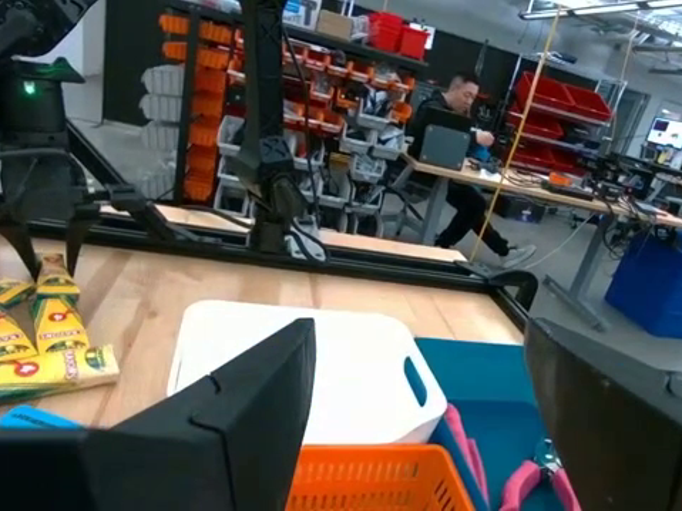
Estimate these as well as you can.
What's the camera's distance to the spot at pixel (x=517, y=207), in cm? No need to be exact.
around 400 cm
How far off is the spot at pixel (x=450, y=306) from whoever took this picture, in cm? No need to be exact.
around 68 cm
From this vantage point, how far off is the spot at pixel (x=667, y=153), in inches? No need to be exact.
around 177 in
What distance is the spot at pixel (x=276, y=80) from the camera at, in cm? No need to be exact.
around 58 cm
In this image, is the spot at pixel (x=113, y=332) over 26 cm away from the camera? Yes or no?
yes
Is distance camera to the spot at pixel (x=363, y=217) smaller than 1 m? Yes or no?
no
